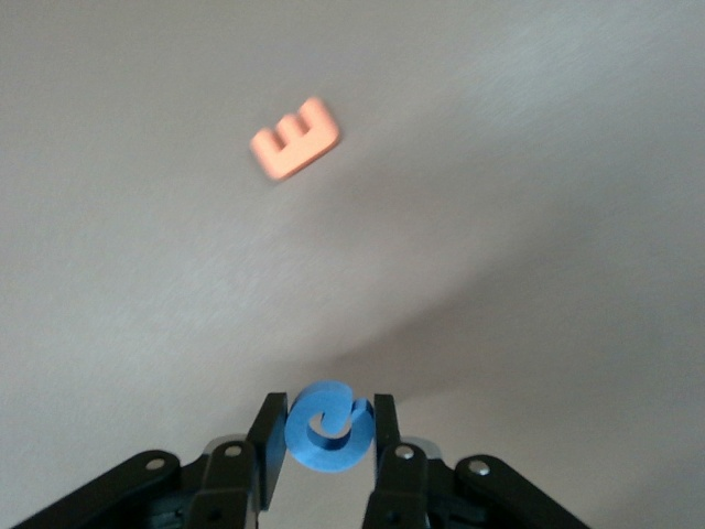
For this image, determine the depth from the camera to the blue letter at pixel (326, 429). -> 152 mm
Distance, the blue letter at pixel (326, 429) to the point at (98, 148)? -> 150 mm
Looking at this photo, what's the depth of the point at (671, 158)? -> 176 mm
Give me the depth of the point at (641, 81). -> 174 mm
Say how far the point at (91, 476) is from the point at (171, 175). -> 142 mm
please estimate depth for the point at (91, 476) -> 195 mm
